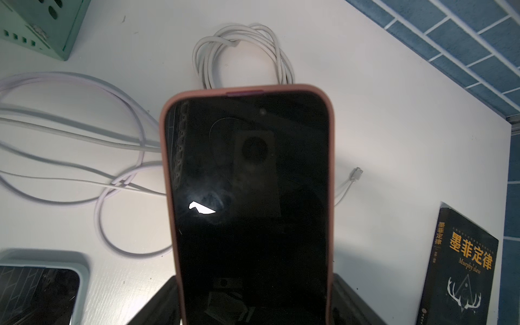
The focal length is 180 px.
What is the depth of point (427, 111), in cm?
34.3
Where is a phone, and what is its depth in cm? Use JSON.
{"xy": [275, 212], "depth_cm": 7.5}
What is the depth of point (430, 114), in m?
0.34
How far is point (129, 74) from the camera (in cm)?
19.6
